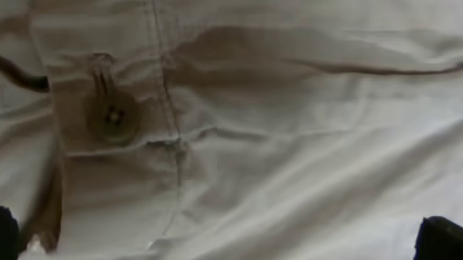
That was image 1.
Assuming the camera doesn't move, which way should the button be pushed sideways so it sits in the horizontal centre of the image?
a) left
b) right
b)
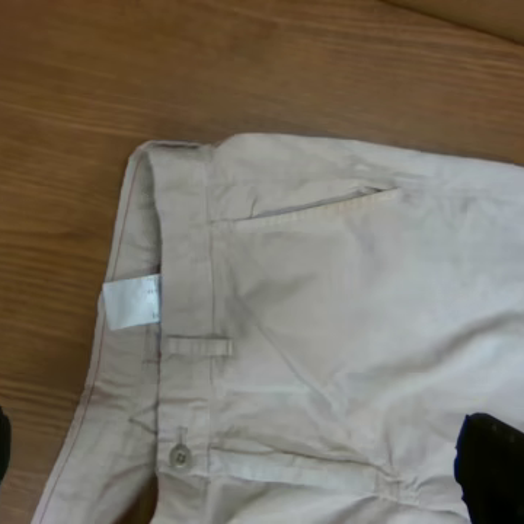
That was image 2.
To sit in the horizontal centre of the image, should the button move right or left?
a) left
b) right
b)
